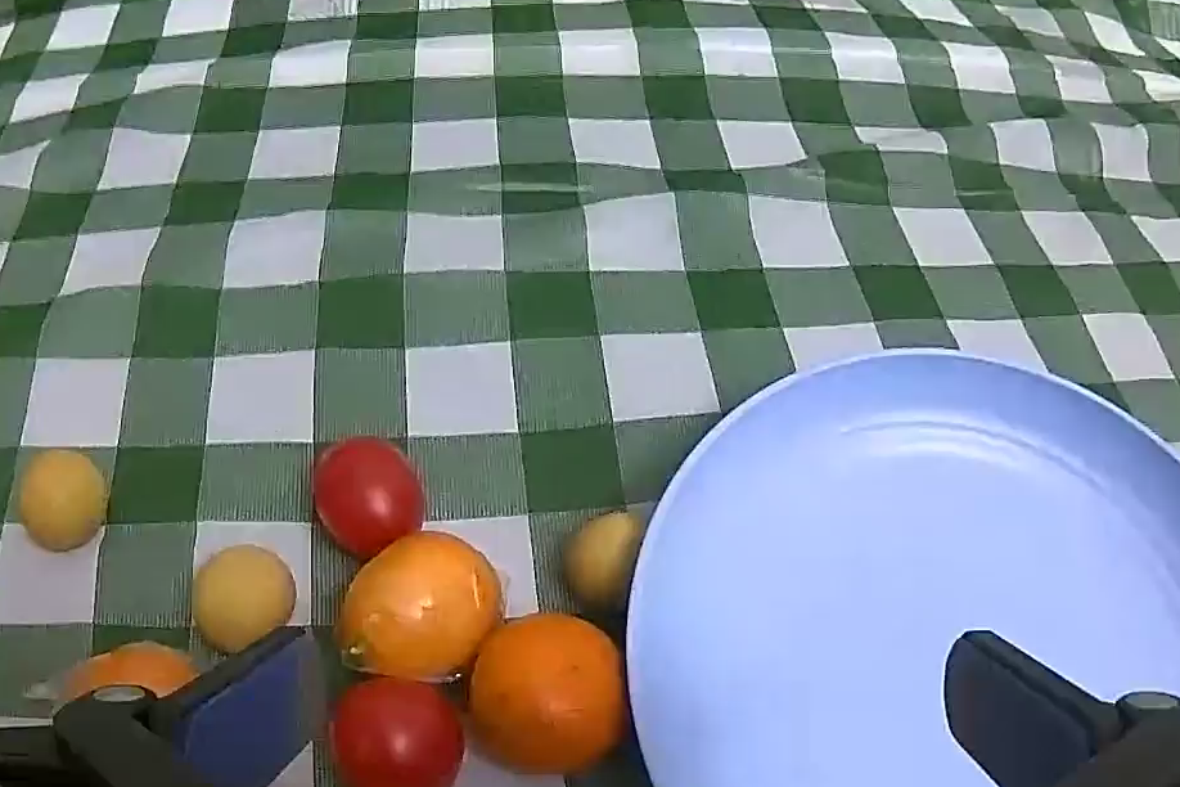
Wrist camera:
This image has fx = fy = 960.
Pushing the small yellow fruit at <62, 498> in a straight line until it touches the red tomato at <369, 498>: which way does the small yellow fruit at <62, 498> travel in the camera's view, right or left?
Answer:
Right
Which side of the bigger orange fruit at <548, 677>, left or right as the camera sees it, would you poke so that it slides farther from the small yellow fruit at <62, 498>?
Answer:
Left
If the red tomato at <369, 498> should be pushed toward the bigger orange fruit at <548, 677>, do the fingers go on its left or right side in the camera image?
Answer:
Left
